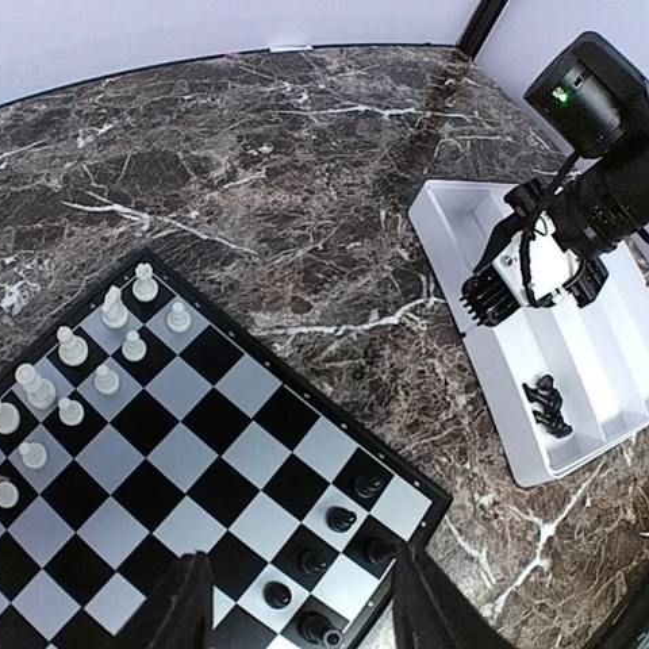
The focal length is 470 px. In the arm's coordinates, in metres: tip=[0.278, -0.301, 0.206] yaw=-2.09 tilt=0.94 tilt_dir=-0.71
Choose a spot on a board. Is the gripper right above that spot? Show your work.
Board: at (218, 456)
Where the gripper would land: (226, 563)
Error right in the image: about -0.007 m
Error up in the image: about 0.065 m
Image right, in the arm's axes = (cos(yaw), sin(yaw)) = (cos(-2.09), sin(-2.09)) = (-0.496, -0.868)
Image up, in the arm's axes = (-sin(yaw), cos(yaw)) = (0.868, -0.496)
Move = error right * image right + error up * image up = -0.007 * (-0.496, -0.868) + 0.065 * (0.868, -0.496) = (0.060, -0.026) m
Target = tip + move = (0.278, -0.301) + (0.060, -0.026) = (0.338, -0.327) m
Length of the move = sqrt(0.060^2 + (-0.026)^2) = 0.065 m
Lined up (within 0.02 m)? 0.065 >= 0.02, so no
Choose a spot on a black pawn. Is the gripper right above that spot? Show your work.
Black pawn: at (341, 519)
Where the gripper would land: (226, 563)
Error right in the image: about 0.067 m
Error up in the image: about 0.027 m
Image right, in the arm's axes = (cos(yaw), sin(yaw)) = (cos(-2.09), sin(-2.09)) = (-0.496, -0.868)
Image up, in the arm's axes = (-sin(yaw), cos(yaw)) = (0.868, -0.496)
Move = error right * image right + error up * image up = 0.067 * (-0.496, -0.868) + 0.027 * (0.868, -0.496) = (-0.010, -0.072) m
Target = tip + move = (0.278, -0.301) + (-0.010, -0.072) = (0.268, -0.373) m
Length of the move = sqrt((-0.010)^2 + (-0.072)^2) = 0.073 m
Lined up (within 0.02 m)? 0.073 >= 0.02, so no
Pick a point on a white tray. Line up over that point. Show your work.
White tray: at (609, 352)
Where the gripper would land: (226, 563)
Error right in the image: about 0.360 m
Error up in the image: about 0.163 m
Image right, in the arm's axes = (cos(yaw), sin(yaw)) = (cos(-2.09), sin(-2.09)) = (-0.496, -0.868)
Image up, in the arm's axes = (-sin(yaw), cos(yaw)) = (0.868, -0.496)
Move = error right * image right + error up * image up = 0.360 * (-0.496, -0.868) + 0.163 * (0.868, -0.496) = (-0.037, -0.393) m
Target = tip + move = (0.278, -0.301) + (-0.037, -0.393) = (0.241, -0.694) m
Length of the move = sqrt((-0.037)^2 + (-0.393)^2) = 0.395 m
Lined up to begin with (within 0.02 m)? 0.395 >= 0.02, so no
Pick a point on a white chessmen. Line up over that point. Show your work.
White chessmen: at (41, 392)
Where the gripper would land: (226, 563)
Error right in the image: about -0.121 m
Error up in the image: about 0.090 m
Image right, in the arm's axes = (cos(yaw), sin(yaw)) = (cos(-2.09), sin(-2.09)) = (-0.496, -0.868)
Image up, in the arm's axes = (-sin(yaw), cos(yaw)) = (0.868, -0.496)
Move = error right * image right + error up * image up = -0.121 * (-0.496, -0.868) + 0.090 * (0.868, -0.496) = (0.138, 0.060) m
Target = tip + move = (0.278, -0.301) + (0.138, 0.060) = (0.416, -0.241) m
Length of the move = sqrt(0.138^2 + 0.060^2) = 0.150 m
Lined up to begin with (within 0.02 m)? 0.150 >= 0.02, so no
